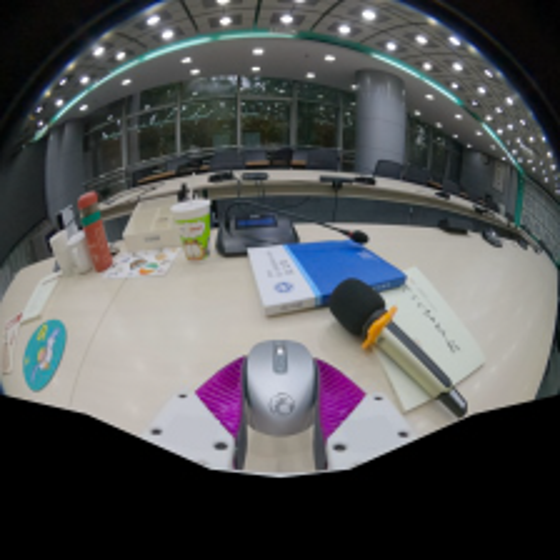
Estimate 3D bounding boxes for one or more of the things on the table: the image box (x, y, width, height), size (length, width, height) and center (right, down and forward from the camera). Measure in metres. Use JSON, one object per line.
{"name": "black conference microphone", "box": [330, 280, 138, 138], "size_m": [0.279, 0.048, 0.074], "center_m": [0.170, 0.100, 0.230]}

